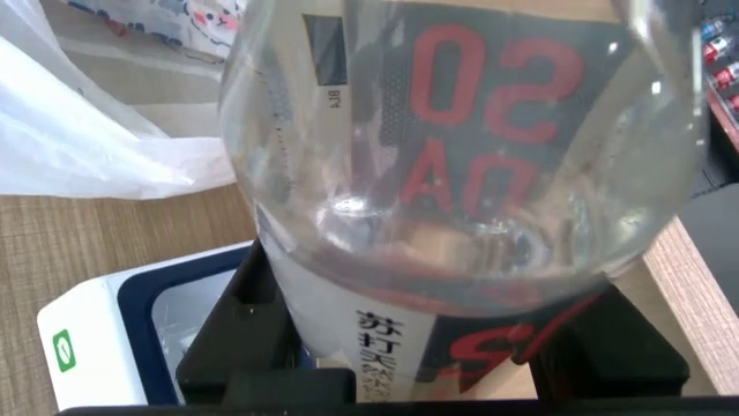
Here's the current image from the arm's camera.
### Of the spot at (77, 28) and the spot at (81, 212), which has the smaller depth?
The spot at (81, 212).

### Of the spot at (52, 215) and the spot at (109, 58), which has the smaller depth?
The spot at (52, 215).

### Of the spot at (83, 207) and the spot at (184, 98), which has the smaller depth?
The spot at (83, 207).

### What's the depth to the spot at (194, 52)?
32.9 centimetres.

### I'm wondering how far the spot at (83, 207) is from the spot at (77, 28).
13.1 centimetres.

